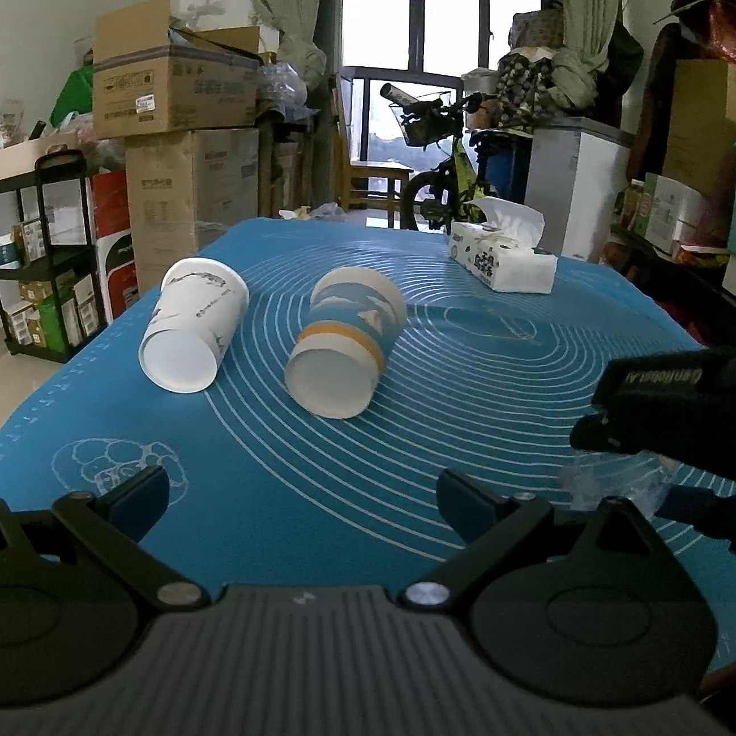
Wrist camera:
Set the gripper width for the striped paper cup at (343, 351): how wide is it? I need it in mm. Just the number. 50
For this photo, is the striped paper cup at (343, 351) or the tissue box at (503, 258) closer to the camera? striped paper cup
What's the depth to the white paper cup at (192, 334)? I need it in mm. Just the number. 238
